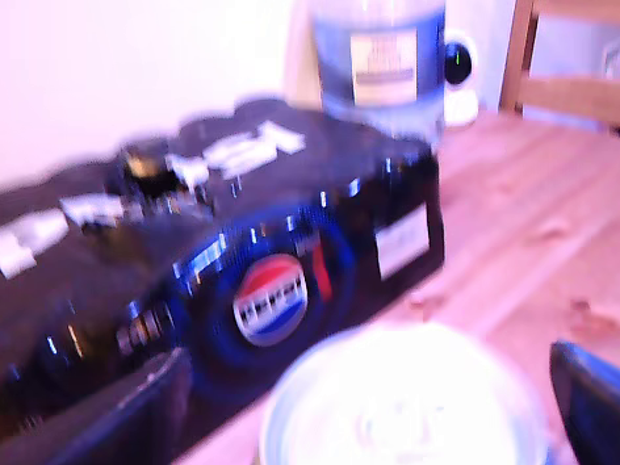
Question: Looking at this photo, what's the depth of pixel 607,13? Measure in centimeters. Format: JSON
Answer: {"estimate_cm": 79.2}

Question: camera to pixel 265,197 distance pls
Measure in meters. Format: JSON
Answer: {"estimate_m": 0.438}

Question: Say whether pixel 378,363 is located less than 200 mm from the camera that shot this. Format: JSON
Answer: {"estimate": true}

